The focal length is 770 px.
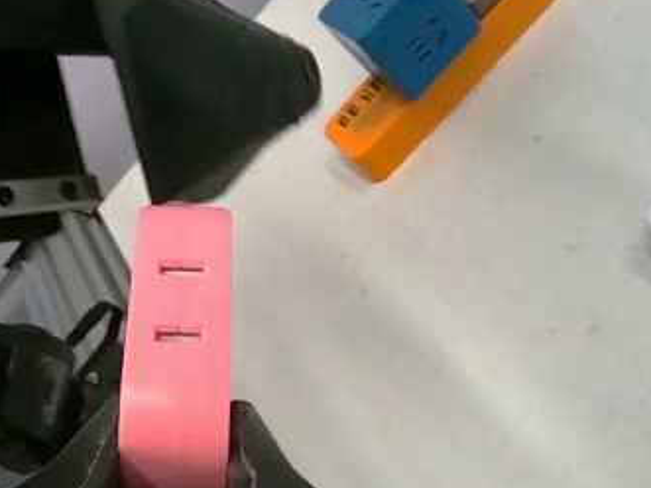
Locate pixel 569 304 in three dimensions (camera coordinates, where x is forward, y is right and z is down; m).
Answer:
(0.405, 0.121, 0.031)

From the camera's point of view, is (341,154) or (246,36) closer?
(246,36)

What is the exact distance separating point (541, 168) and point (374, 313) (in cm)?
12.4

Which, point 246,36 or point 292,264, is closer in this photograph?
point 246,36

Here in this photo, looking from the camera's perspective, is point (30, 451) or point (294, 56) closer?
point (294, 56)

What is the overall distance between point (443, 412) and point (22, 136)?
0.275 metres

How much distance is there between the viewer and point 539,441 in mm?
377

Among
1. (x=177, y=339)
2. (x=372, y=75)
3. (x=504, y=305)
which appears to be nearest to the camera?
(x=177, y=339)

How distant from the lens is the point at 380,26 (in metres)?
0.454

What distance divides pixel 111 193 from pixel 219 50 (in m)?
0.573

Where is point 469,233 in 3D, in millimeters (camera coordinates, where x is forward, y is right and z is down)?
(464, 81, -5)

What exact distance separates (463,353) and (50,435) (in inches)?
9.82

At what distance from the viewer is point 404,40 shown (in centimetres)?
46.5

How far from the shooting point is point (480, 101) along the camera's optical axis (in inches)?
20.03

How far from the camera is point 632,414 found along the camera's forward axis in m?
0.360

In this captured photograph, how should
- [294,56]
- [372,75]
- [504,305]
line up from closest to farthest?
[294,56]
[504,305]
[372,75]

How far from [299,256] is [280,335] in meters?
0.059

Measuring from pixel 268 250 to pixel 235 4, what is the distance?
0.305 metres

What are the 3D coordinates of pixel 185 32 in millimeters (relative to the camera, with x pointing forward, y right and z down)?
(198, -36, -53)

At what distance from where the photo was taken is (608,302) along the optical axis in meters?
0.393

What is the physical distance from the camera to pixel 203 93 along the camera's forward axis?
197 mm

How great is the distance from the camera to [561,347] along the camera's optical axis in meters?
0.396

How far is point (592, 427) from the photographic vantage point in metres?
0.366
